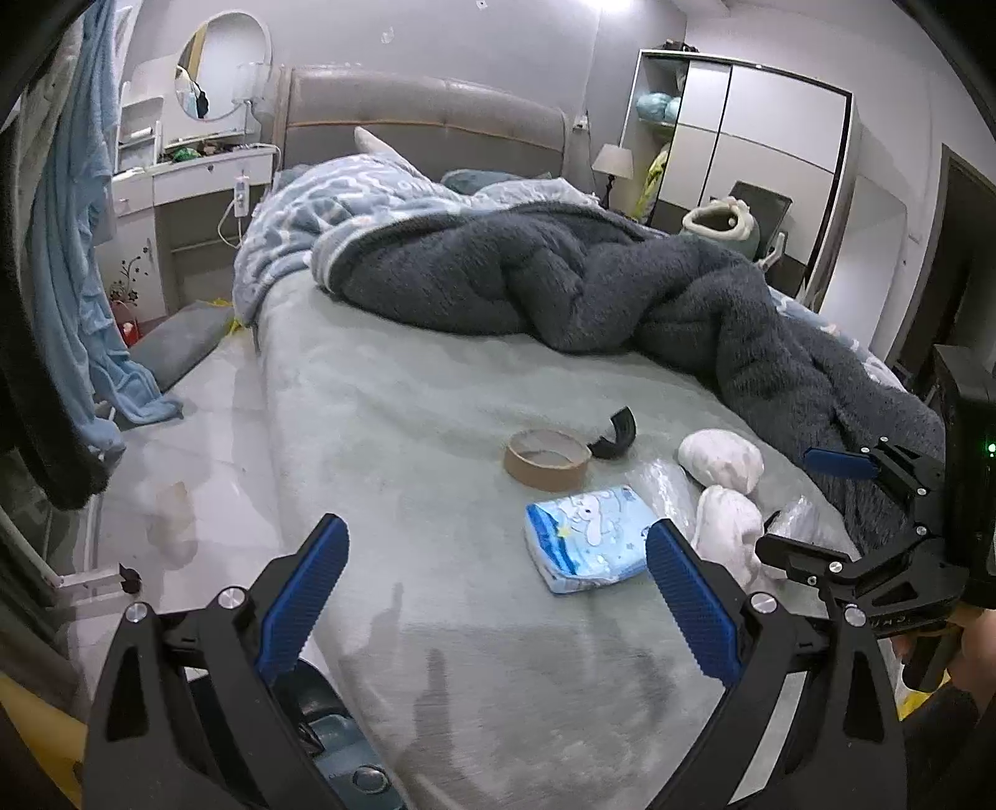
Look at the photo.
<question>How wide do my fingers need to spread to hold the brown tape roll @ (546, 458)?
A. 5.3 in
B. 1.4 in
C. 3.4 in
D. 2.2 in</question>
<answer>D</answer>
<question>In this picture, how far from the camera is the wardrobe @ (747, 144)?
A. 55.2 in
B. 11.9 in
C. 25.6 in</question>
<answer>A</answer>
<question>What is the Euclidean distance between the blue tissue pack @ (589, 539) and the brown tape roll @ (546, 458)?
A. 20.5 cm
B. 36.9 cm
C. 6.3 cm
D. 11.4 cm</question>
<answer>C</answer>
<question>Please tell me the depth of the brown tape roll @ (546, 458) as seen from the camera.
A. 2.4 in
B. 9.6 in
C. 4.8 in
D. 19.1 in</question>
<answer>B</answer>
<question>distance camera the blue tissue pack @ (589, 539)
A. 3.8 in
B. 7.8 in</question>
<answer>B</answer>
